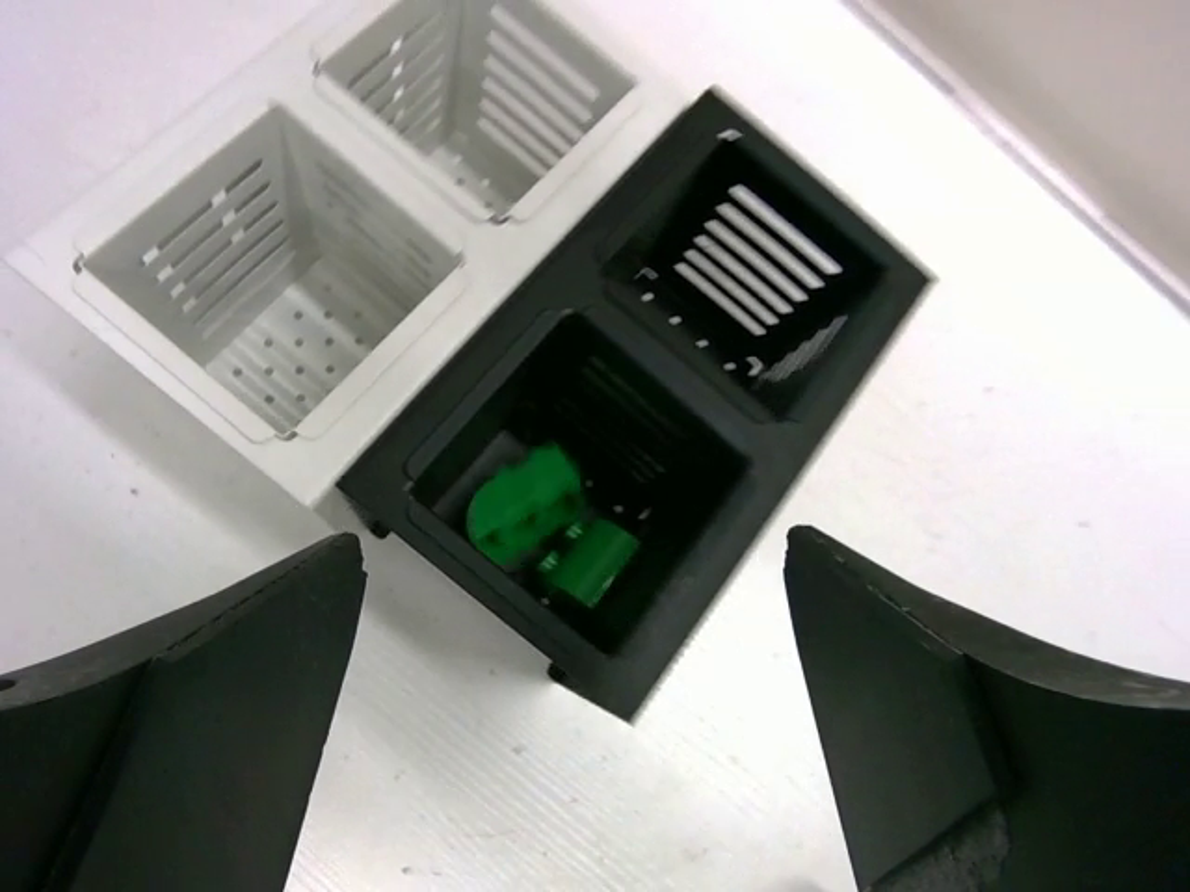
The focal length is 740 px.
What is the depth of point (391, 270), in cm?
27.7
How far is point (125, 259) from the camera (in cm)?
21.1
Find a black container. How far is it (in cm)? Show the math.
Pixel: (692, 394)
Edges: (520, 287), (776, 506)
Apparent span = sqrt((776 - 520)^2 + (506 - 287)^2) = 337 px
Physical span: about 10.5 cm
Distance = focal length * physical span / apparent span = 740 * 10.5 / 337 = 23.1 cm
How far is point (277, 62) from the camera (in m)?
0.22
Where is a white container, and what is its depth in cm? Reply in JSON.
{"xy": [290, 259], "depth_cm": 29.9}
